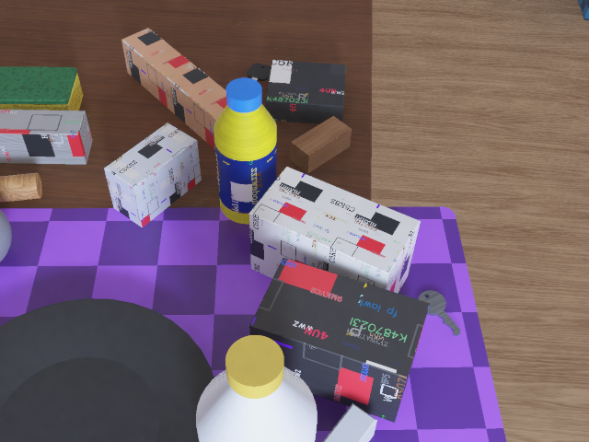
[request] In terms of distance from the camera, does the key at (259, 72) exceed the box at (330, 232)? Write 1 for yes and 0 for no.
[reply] 1
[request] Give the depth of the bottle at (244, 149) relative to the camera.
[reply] 62.4 cm
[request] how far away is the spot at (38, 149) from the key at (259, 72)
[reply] 26.6 cm
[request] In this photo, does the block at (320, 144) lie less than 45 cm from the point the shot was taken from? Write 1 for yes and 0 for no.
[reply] 0
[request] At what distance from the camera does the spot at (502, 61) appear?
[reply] 222.8 cm
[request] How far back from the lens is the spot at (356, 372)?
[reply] 53.3 cm
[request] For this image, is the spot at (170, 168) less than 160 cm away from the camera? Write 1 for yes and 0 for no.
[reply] 1
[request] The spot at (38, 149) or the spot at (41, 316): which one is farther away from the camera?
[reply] the spot at (38, 149)
